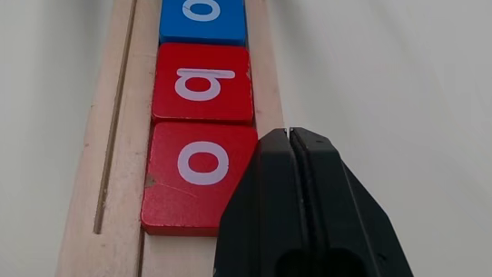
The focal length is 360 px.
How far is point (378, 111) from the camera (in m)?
0.14
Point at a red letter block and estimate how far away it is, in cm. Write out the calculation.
Location: (198, 161)
Edge pixels: (190, 235), (206, 123)
Span in the image = √((206 - 190)² + (235 - 123)²) = 113 px
Actual span ≈ 3.3 cm
Depth = focal length × actual span / span in the image = 360 × 3.3 / 113 = 10.5 cm
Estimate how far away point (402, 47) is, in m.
0.16
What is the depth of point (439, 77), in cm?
15.5
